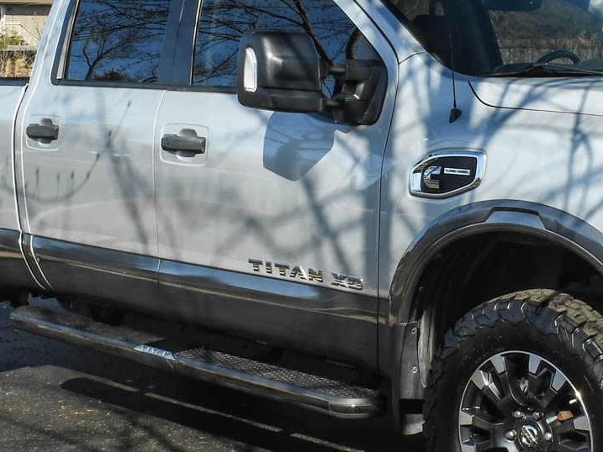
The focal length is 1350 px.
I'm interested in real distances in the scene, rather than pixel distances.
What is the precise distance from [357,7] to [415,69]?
1.45 ft

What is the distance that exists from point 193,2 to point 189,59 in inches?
10.4

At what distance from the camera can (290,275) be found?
5084mm

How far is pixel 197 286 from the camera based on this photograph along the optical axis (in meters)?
5.48

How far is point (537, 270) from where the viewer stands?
471 cm

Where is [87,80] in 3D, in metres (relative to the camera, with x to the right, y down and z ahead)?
(-0.94, -0.65, 6.20)

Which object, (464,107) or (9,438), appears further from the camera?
(9,438)

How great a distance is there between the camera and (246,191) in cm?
522

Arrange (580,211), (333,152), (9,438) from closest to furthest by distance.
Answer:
(580,211) < (333,152) < (9,438)

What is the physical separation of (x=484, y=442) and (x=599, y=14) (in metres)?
2.07

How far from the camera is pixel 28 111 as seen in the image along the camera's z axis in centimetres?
643

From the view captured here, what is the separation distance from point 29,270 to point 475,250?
105 inches

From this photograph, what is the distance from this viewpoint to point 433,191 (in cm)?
453

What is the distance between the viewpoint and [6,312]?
9.01 meters

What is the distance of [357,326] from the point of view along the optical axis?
4870 millimetres

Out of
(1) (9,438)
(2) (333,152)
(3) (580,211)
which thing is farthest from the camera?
(1) (9,438)

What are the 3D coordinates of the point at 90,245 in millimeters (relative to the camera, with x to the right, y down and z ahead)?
(-911, 87, 6049)

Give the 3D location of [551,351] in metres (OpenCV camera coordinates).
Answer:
(0.78, 0.40, 4.18)

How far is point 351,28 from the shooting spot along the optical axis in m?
5.06

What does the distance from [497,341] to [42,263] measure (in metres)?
2.75

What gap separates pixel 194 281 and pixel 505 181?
1.65 meters

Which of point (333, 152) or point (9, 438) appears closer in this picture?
point (333, 152)

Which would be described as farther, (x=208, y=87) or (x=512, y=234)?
(x=208, y=87)
